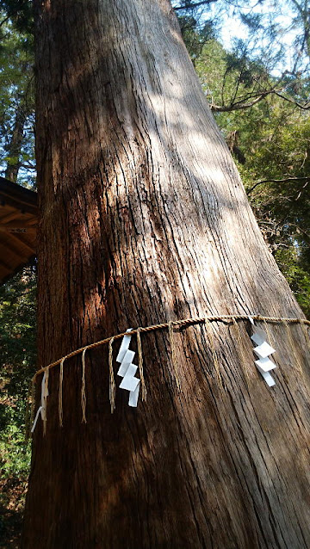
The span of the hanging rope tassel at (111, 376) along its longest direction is thirty-three centimetres.
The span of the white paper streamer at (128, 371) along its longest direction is thirty-three centimetres.
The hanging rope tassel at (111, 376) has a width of two centimetres.
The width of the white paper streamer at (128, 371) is nine centimetres.
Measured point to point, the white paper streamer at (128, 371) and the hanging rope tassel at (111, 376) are nine centimetres apart.
